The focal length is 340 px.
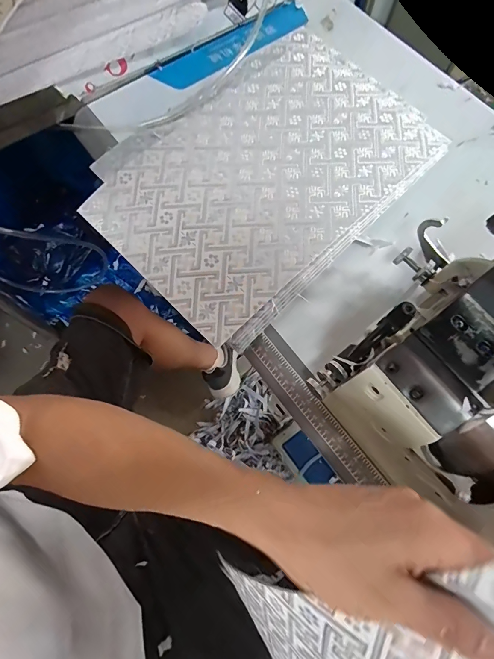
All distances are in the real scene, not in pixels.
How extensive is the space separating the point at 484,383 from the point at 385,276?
0.210m

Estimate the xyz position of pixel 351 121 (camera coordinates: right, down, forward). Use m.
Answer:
(0.144, -0.286, 0.464)

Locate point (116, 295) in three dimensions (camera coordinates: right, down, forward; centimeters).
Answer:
(-24.7, -6.5, 63.9)

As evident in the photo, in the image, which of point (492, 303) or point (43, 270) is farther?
point (43, 270)

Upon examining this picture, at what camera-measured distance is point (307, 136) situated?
1.503 ft

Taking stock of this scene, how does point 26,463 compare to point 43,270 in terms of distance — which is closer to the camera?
point 26,463

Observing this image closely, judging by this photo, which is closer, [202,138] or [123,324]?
[202,138]

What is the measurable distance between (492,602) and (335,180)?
1.390ft

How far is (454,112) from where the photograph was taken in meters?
0.495

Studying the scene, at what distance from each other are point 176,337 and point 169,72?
499 millimetres

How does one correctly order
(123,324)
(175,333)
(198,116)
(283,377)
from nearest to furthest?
(283,377) → (198,116) → (123,324) → (175,333)

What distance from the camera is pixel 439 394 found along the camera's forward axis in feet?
0.810

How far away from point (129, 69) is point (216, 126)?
16.8 centimetres

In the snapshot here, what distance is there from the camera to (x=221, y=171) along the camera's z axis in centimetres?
44.1

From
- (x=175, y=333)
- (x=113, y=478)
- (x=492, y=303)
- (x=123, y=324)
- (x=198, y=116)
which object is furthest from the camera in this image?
(x=175, y=333)

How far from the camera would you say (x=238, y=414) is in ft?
3.400

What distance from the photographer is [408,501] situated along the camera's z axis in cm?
19.0

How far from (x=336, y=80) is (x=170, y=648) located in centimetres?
77.5

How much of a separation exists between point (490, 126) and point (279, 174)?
0.325 meters

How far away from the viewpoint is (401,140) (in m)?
0.451

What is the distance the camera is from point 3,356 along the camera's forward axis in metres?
1.076

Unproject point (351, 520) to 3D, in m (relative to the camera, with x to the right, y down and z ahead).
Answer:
(0.059, 0.108, 0.191)

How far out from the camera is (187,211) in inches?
16.63
